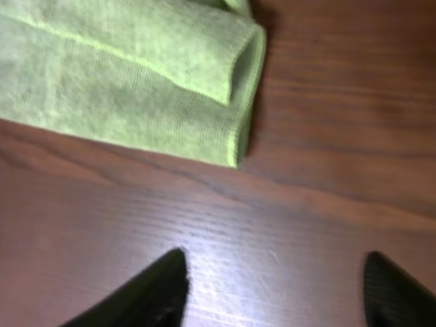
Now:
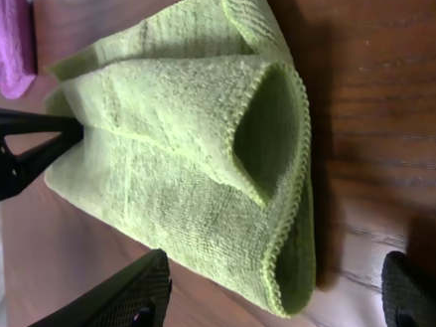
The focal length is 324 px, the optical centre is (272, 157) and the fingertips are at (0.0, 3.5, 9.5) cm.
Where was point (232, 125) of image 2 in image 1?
[234, 53]
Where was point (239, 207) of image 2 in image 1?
[204, 105]
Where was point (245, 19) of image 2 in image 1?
out of view
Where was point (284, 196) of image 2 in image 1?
[241, 101]
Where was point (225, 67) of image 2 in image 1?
[226, 18]
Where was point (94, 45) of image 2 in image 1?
out of view
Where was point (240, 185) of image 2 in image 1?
[214, 91]
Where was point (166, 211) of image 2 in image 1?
[123, 105]
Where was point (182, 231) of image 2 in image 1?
[149, 118]
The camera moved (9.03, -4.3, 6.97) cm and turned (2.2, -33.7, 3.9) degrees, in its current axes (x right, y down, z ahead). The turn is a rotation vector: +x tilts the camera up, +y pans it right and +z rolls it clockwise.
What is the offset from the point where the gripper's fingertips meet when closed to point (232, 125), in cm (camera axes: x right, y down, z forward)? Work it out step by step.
In image 1: (234, 53)
Lens distortion: small
Corrected for the turn = (234, 53) rotated by (-2.2, 33.7, -3.9) degrees = (428, 53)
Shift in x = 428 − 232 = 196 px
Pixels from centre = 428 − 272 = 156 px
Depth = (focal length × move right − pixels from centre × move ahead) ÷ shift = (324 × 9.03 − 156 × 6.97) ÷ 196 = (2925.72 − 1087.32) ÷ 196 = 1838.4 ÷ 196 = 9.4 cm
Right of the camera = (x − centre x) × depth ÷ focal length = (232 − 272) × 9.4 ÷ 324 = -1.2 cm
Down from the camera = (y − centre y) × depth ÷ focal length = (125 − 157) × 9.4 ÷ 324 = -0.9 cm
From the fingertips = (right, down, depth) − fingertips = (-1.2, -0.9, 9.4) − (0.0, 3.5, 9.5) = (-1.2, -4.4, -0.1) cm
Would closing now pinch that exact spot? no
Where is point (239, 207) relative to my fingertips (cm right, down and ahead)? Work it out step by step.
In image 1: (204, 105)
Lens distortion: small
Corrected for the turn = (204, 105) rotated by (-2.2, 33.7, -3.9) degrees = (398, 114)
Shift in x = 398 − 239 = 159 px
Pixels from centre = 398 − 272 = 126 px
Depth = (focal length × move right − pixels from centre × move ahead) ÷ shift = (324 × 9.03 − 126 × 6.97) ÷ 159 = (2925.72 − 878.22) ÷ 159 = 2047.5 ÷ 159 = 12.9 cm
Right of the camera = (x − centre x) × depth ÷ focal length = (239 − 272) × 12.9 ÷ 324 = -1.3 cm
Down from the camera = (y − centre y) × depth ÷ focal length = (207 − 157) × 12.9 ÷ 324 = 2.0 cm
From the fingertips = (right, down, depth) − fingertips = (-1.3, 2.0, 12.9) − (0.0, 3.5, 9.5) = (-1.3, -1.5, 3.4) cm
Would closing now pinch that exact spot? no
